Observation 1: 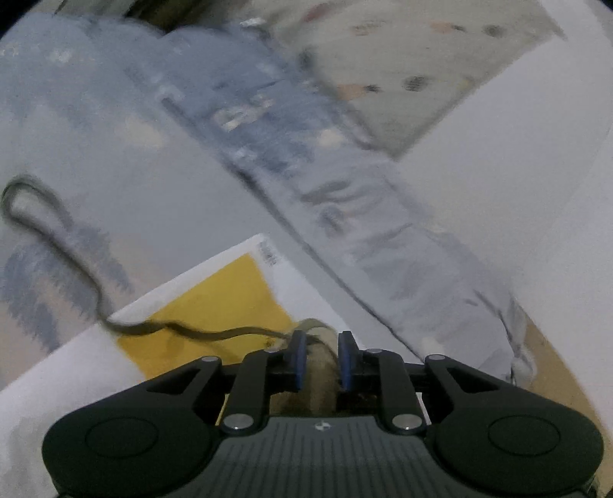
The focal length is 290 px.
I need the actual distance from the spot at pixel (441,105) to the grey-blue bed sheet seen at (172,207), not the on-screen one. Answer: 123.2cm
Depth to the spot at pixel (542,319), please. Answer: 111.8cm
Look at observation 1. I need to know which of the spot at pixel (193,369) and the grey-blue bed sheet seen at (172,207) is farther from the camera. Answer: The grey-blue bed sheet seen at (172,207)
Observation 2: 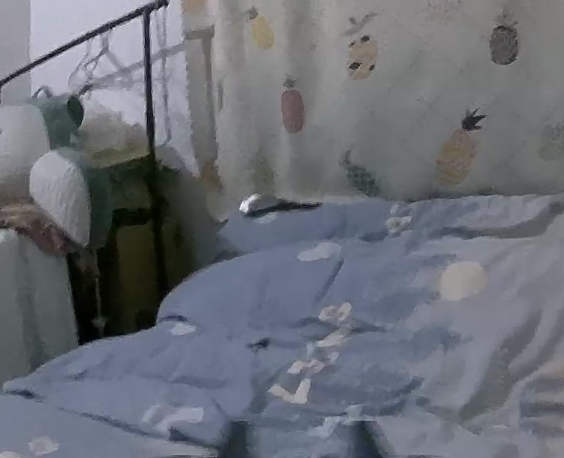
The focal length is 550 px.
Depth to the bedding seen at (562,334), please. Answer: 66.5cm
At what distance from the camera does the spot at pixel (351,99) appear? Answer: 140.0cm
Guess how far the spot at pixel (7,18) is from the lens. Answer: 213.4cm
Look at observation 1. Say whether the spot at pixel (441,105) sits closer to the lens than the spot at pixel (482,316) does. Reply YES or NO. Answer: NO
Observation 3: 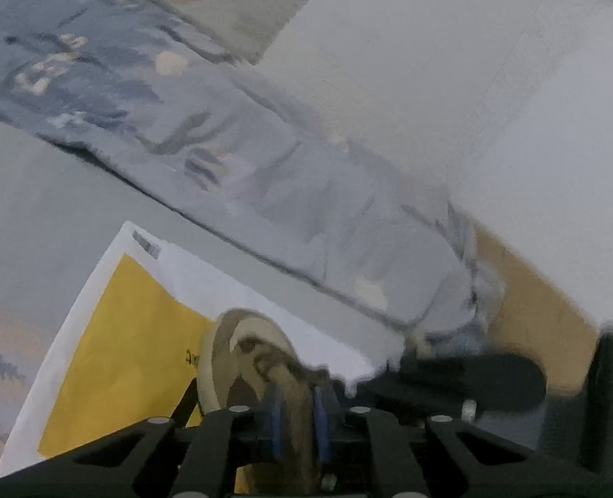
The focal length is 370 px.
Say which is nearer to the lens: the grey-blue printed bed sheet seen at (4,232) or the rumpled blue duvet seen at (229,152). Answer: The grey-blue printed bed sheet
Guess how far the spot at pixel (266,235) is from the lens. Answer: 66.9cm
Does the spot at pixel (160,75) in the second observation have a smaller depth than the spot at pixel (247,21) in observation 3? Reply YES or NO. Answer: NO
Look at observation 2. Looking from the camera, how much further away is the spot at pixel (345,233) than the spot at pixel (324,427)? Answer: 61.4cm
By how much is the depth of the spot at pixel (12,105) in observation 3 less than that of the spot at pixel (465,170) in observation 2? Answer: 86.4cm
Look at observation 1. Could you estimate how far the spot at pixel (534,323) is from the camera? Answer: 109.9cm
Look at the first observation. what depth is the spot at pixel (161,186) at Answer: 29.2cm
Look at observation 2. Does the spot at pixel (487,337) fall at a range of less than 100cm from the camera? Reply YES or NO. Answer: YES
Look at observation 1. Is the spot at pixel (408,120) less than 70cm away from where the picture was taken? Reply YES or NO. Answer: NO
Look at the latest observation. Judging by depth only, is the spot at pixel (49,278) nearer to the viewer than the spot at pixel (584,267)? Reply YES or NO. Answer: YES
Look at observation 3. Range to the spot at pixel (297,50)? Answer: 114.9cm
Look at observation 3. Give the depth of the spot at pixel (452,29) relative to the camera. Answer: 126.1cm
